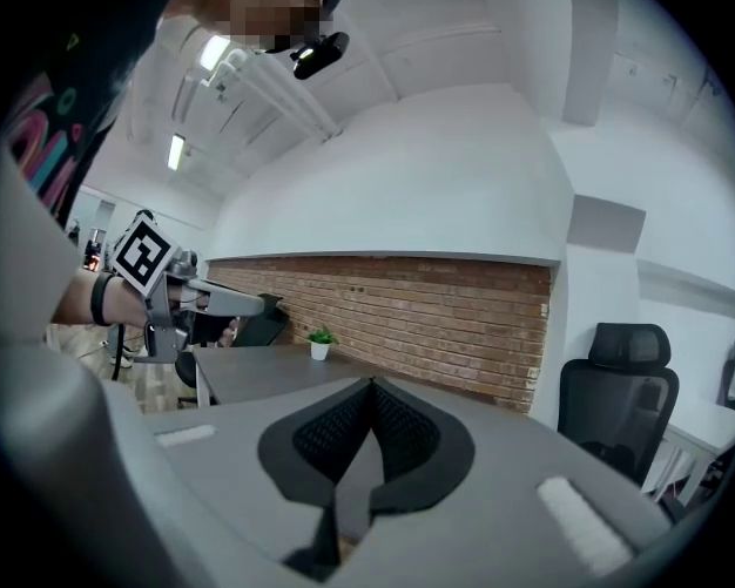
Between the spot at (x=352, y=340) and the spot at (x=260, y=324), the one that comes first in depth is the spot at (x=352, y=340).
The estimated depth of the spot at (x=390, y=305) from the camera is 1.02 m.
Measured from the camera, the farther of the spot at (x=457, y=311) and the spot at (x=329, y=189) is the spot at (x=329, y=189).
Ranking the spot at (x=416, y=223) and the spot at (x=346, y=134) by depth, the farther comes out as the spot at (x=346, y=134).
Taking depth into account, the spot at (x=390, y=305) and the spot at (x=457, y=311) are 0.37 m apart.
